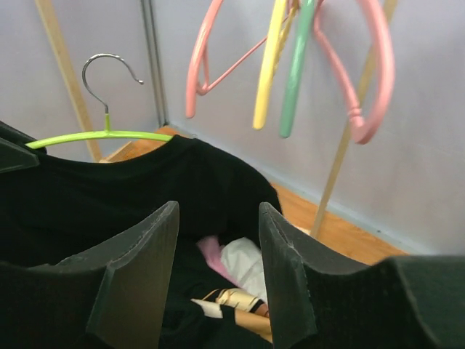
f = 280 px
- Lateral offset direction of the black cloth seen at (62, 206) relative to the TCP: left or right? Answer in a sentence.
- In this image, the black cloth seen at (62, 206) sits on the gripper's left.
- What is the projected distance from the fingertips to the black cloth seen at (62, 206) along the approach direction? Answer in a sentence.
- The fingertips would draw level with the black cloth seen at (62, 206) after a forward move of 10.0 centimetres.
